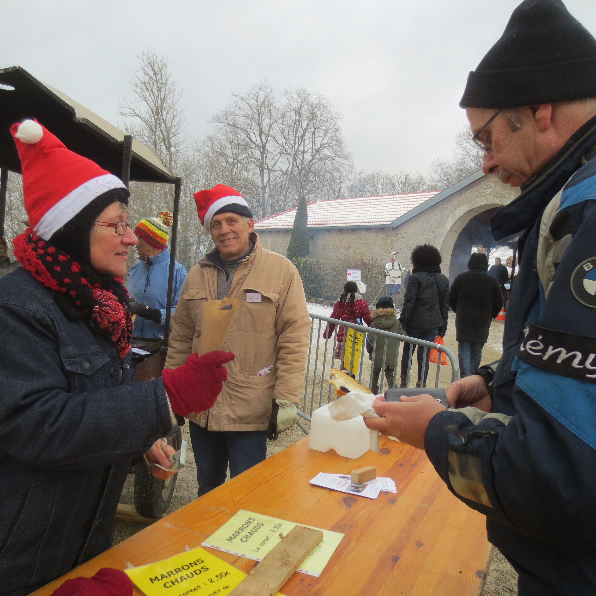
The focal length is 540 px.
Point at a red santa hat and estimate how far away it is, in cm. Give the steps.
Position in the image: (56, 179)
Edge pixels: (24, 122), (76, 214)
Span in pixels = √((76 − 24)² + (214 − 122)²) = 106 px
True span ≈ 24.3 cm
Distance from the camera = focal length × true span ÷ span in pixels = 540 × 24.3 ÷ 106 = 123.8 cm
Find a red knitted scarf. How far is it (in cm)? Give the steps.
Position in the image: (79, 287)
Edge pixels: (18, 236), (131, 333)
Span in pixels = √((131 − 18)² + (333 − 236)²) = 149 px
True span ≈ 33.4 cm
Distance from the camera = focal length × true span ÷ span in pixels = 540 × 33.4 ÷ 149 = 121.0 cm
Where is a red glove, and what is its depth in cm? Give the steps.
Position in the image: (196, 382)
Edge pixels: (172, 405), (231, 352)
Span in pixels = √((231 − 172)² + (405 − 352)²) = 79 px
True span ≈ 18.1 cm
Distance from the camera = focal length × true span ÷ span in pixels = 540 × 18.1 ÷ 79 = 123.7 cm
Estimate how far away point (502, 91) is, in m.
1.001
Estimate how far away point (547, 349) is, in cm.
76.8
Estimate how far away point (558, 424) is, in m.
0.740
